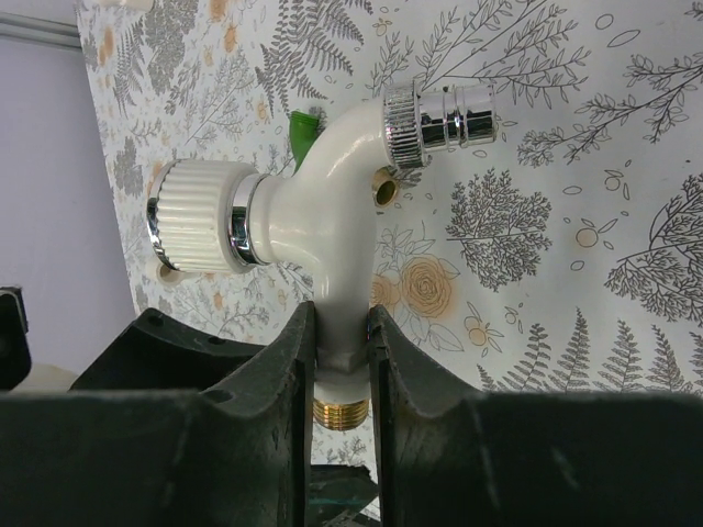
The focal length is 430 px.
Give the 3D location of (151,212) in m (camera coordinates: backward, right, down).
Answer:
(-0.130, -0.060, -0.016)

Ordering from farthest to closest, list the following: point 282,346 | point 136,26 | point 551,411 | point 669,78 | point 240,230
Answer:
point 136,26, point 669,78, point 240,230, point 282,346, point 551,411

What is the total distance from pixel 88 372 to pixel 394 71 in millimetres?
228

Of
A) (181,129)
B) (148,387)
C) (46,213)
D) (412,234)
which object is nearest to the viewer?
(148,387)

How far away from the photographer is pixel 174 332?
21.9 cm

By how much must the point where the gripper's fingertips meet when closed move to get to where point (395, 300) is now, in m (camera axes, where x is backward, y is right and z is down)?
(-0.136, 0.033, 0.006)

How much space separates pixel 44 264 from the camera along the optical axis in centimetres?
68.5

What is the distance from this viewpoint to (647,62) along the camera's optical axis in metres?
0.169

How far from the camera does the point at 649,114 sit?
0.560 ft

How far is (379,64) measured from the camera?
265mm

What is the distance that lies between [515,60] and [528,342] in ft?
0.459

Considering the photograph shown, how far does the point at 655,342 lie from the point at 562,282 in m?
0.044

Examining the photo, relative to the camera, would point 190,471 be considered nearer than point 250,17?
Yes

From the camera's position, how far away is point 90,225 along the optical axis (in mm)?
736

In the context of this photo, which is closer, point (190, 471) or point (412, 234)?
point (190, 471)

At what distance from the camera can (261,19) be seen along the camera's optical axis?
344mm

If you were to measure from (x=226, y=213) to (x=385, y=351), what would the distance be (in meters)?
0.063

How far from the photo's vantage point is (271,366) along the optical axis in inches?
3.65

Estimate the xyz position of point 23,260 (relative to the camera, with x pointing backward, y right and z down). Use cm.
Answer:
(-66.9, -51.2, -0.7)

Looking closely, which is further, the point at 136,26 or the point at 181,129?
the point at 136,26

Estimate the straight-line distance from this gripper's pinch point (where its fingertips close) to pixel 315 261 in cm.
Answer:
2.9

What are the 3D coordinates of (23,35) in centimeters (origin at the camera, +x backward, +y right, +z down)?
(-70.2, -53.6, -37.7)

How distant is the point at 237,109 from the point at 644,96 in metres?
0.320

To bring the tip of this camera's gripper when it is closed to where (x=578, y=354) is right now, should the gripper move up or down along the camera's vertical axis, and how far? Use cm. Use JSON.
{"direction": "down", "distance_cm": 2.5}

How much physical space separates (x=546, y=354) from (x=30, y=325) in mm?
746

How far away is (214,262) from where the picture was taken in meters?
0.132

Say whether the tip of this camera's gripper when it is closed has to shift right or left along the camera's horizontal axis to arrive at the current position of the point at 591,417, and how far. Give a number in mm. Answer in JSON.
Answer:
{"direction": "right", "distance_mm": 21}
